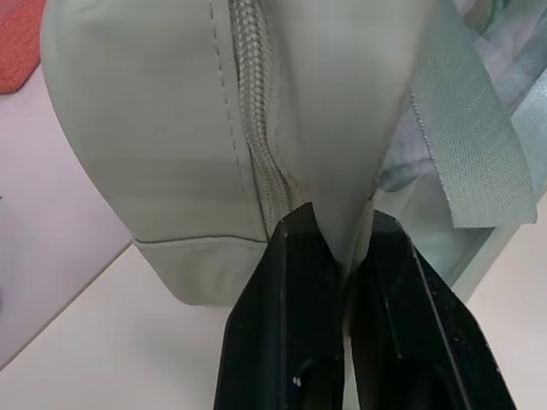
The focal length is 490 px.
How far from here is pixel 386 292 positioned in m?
0.07

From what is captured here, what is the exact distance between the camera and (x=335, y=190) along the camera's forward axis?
0.232 ft

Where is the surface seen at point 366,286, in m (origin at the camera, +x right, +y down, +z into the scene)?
(0.013, 0.012, 0.070)

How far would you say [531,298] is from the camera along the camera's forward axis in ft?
0.66

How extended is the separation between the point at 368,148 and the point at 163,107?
0.162ft

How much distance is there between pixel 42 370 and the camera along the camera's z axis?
0.727ft

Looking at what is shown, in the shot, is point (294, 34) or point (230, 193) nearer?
point (294, 34)

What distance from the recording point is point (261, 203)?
0.12m

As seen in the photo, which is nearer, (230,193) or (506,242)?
(230,193)

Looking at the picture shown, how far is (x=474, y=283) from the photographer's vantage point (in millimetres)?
208

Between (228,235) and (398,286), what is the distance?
6.9 centimetres

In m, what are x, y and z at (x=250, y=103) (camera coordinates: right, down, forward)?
(-0.004, -0.019, 0.095)

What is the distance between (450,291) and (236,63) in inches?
2.13

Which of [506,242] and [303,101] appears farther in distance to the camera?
[506,242]

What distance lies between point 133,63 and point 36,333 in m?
0.18

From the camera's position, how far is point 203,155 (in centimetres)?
10.7

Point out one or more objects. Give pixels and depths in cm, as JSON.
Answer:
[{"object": "zipper", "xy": [249, 81], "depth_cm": 9.2}]

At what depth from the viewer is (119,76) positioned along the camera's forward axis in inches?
3.76
